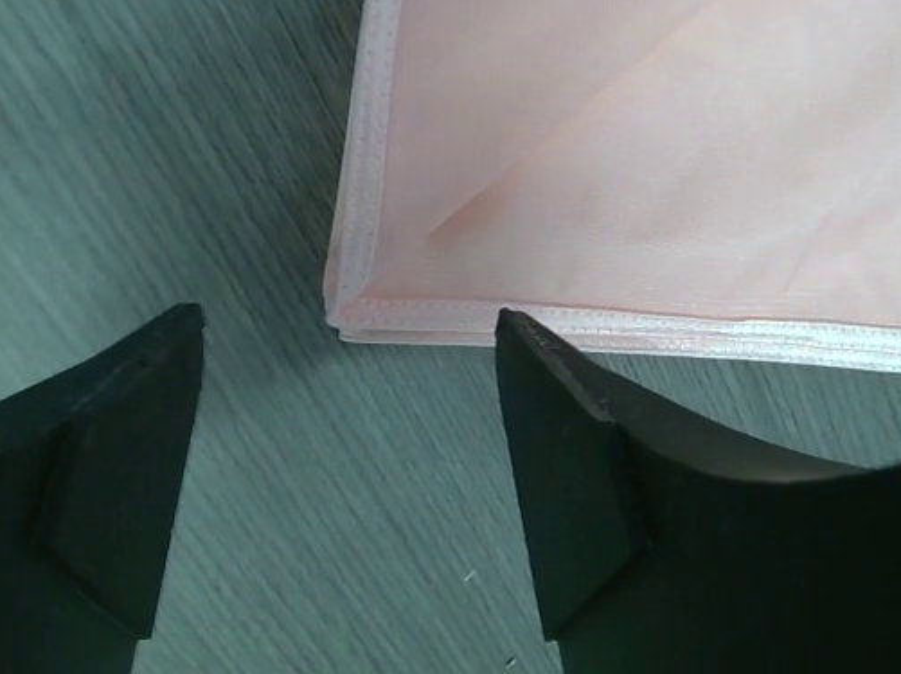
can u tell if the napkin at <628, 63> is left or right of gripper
right
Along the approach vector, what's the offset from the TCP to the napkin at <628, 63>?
6.1cm
